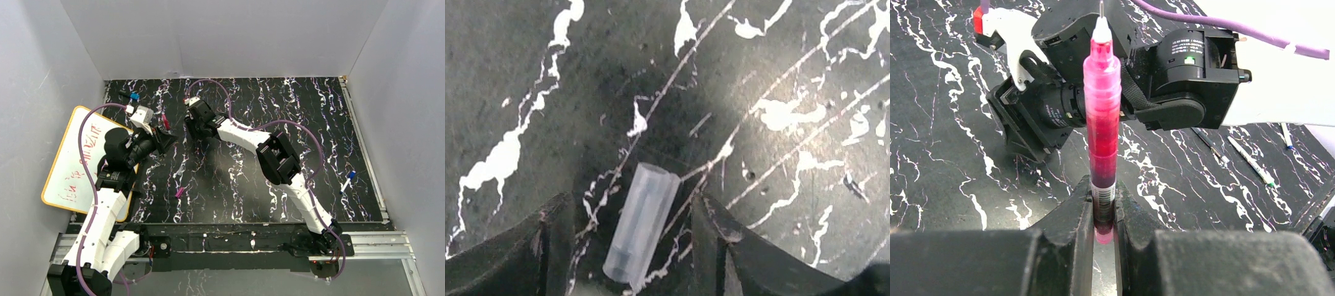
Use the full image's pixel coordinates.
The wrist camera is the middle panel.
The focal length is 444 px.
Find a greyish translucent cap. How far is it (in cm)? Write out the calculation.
Position in the image: (641, 222)
Endpoints: (618, 282), (661, 168)
Size in pixels = sqrt((661 - 618)^2 + (282 - 168)^2) = 122 px
Actual size: about 4.2 cm
Distance from the camera = focal length * actual size / size in pixels = 444 * 4.2 / 122 = 15.3 cm
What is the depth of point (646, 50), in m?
0.15
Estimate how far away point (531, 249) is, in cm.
9.5
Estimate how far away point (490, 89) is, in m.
0.15
